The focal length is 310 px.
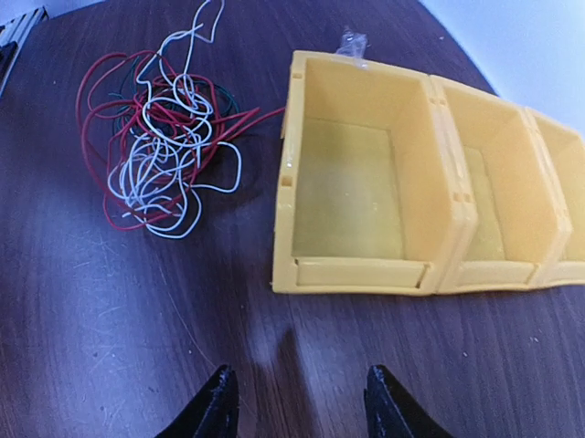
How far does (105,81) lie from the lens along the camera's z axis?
0.29m

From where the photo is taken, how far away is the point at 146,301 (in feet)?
0.69

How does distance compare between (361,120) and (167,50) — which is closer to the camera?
(361,120)

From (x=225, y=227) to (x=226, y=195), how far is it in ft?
0.09

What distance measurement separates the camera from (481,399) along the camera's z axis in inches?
8.26

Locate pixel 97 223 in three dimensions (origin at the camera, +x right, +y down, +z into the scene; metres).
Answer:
(-0.171, 0.005, 0.227)

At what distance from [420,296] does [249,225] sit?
0.15m

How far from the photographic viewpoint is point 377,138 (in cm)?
29.3

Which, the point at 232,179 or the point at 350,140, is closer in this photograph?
the point at 232,179

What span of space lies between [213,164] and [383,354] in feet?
0.70

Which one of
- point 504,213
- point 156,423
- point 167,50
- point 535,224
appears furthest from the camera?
point 167,50

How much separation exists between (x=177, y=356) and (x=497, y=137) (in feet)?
1.21

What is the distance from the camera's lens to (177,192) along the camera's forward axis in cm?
24.8

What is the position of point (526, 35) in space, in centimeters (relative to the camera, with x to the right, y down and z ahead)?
(33.4, -26.6, 31.1)

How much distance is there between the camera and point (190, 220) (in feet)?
0.79

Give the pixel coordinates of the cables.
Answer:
(165, 147)

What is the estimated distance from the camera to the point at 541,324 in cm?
24.4

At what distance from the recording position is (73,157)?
24.7 centimetres
